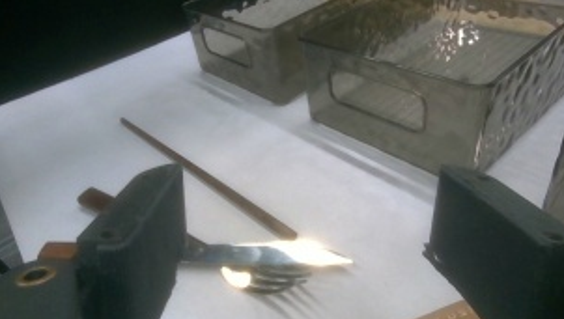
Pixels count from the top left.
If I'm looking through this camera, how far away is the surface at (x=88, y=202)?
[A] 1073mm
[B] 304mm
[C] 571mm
[B]
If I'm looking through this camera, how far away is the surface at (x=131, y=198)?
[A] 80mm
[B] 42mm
[A]
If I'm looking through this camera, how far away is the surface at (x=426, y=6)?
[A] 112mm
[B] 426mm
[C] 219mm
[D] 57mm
[B]
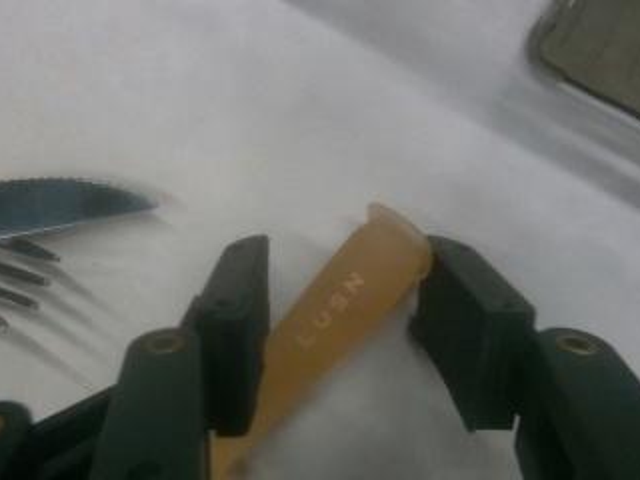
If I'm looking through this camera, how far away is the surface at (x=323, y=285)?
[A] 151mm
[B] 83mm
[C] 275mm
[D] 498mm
[B]
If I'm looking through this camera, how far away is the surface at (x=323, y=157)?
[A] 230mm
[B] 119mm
[B]
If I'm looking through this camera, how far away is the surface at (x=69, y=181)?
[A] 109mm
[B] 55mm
[A]
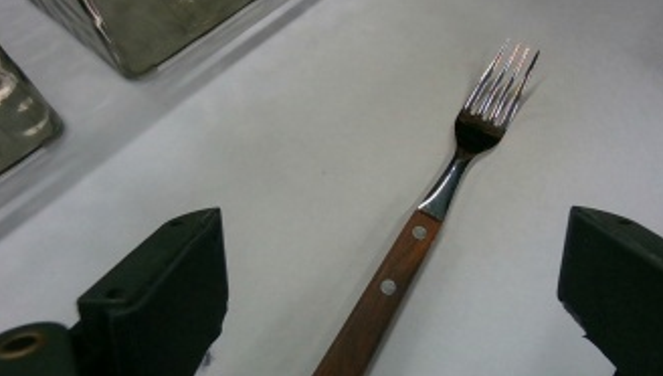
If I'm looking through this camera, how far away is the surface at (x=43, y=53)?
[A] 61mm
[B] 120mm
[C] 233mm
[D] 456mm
[C]
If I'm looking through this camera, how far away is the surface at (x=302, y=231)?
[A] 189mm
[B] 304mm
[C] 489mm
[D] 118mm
[A]
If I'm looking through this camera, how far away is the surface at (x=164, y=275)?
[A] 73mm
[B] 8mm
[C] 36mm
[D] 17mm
[A]
